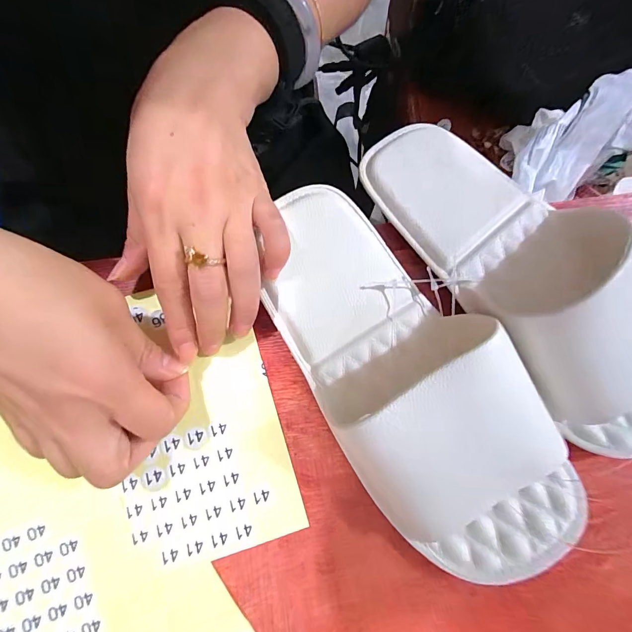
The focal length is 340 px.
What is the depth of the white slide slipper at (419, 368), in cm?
18.2
